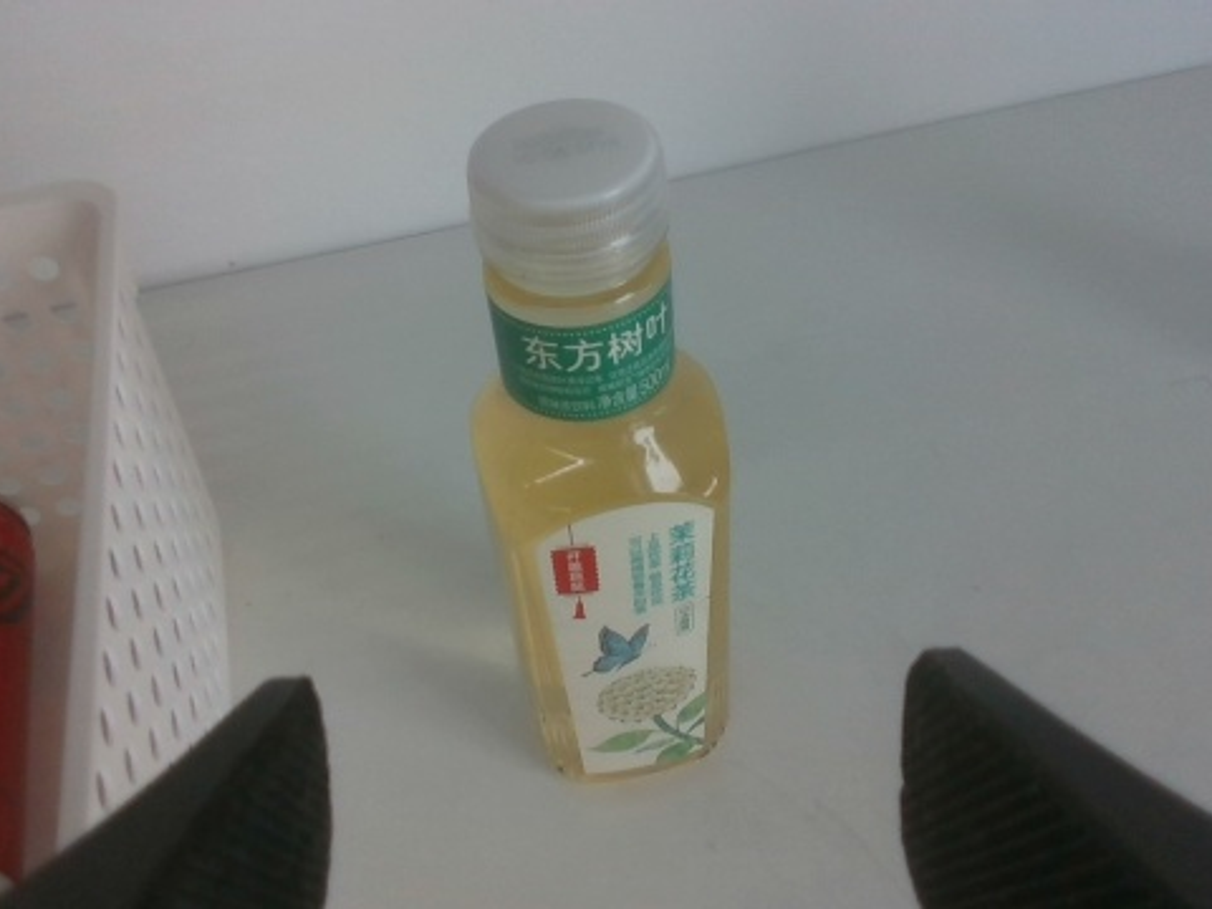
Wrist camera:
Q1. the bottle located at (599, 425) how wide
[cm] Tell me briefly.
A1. 5.6 cm or so.

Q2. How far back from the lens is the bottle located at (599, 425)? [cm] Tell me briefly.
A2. About 24.2 cm from the camera.

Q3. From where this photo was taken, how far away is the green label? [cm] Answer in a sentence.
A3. I'd estimate 23.1 cm.

